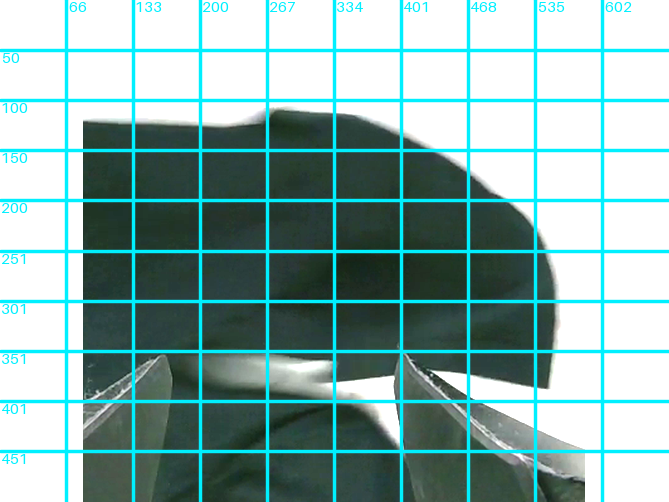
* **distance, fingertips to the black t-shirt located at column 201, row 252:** 5 inches
